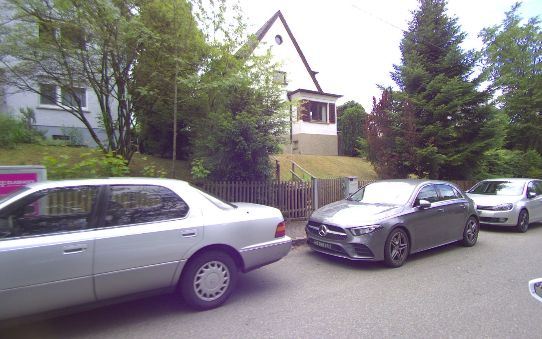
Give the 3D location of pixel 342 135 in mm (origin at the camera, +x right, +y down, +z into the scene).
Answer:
(4876, -2407, 19404)

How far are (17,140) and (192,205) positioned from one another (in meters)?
10.9

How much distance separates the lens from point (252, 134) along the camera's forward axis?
265 inches

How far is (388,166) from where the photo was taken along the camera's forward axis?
12.4 meters

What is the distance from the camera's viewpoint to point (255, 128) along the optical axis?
8107 millimetres

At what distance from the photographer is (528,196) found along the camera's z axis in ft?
26.7

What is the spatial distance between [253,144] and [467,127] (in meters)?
10.6

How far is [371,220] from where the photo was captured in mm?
4386

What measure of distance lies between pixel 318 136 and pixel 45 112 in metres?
16.0

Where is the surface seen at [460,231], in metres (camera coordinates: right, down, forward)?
(4.05, 1.24, 6.01)

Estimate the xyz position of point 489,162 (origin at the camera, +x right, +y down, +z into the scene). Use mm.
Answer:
(13525, -535, 17401)

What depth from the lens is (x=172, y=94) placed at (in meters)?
6.99

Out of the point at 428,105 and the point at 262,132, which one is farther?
the point at 428,105

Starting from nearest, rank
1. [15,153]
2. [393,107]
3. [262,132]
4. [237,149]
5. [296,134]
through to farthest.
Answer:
[237,149] → [262,132] → [15,153] → [393,107] → [296,134]

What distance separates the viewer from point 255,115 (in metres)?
7.18

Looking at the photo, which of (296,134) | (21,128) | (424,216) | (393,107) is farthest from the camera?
(296,134)

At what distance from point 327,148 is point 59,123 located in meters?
16.4

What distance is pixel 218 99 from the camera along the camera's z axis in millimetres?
7177

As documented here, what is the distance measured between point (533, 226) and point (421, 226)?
5860mm

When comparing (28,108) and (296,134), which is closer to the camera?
(28,108)

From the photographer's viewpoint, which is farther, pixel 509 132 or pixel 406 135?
pixel 509 132

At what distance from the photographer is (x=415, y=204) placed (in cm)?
510

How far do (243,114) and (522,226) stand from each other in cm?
819
